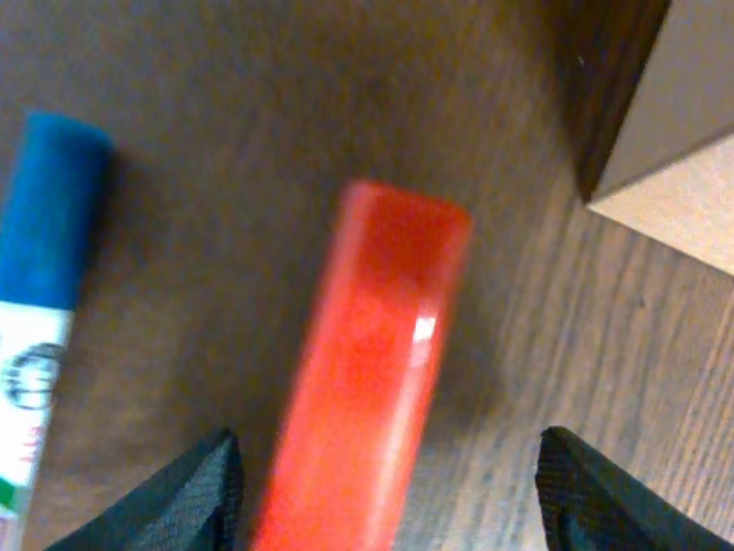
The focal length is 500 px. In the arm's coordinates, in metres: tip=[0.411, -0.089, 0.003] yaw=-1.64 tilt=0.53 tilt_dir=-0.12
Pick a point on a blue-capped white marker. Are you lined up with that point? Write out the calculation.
Blue-capped white marker: pixel (8, 360)
Going straight down, the gripper lands at: (390, 452)
Gap right in the image ≈ -0.074 m
Gap up in the image ≈ 0.017 m
Image right, in the arm's axes = (cos(yaw), sin(yaw)) = (cos(-1.64), sin(-1.64)) = (-0.069, -0.998)
Image up, in the arm's axes = (-sin(yaw), cos(yaw)) = (0.998, -0.069)
Move = gap right × image right + gap up × image up = -0.074 × (-0.069, -0.998) + 0.017 × (0.998, -0.069) = (0.022, 0.073) m
New position = tip + move = (0.411, -0.089) + (0.022, 0.073) = (0.433, -0.016) m
Length of the move = √(0.022² + 0.073²) = 0.076 m
Lined up (within 0.02 m)? 0.076 ≥ 0.02, so no
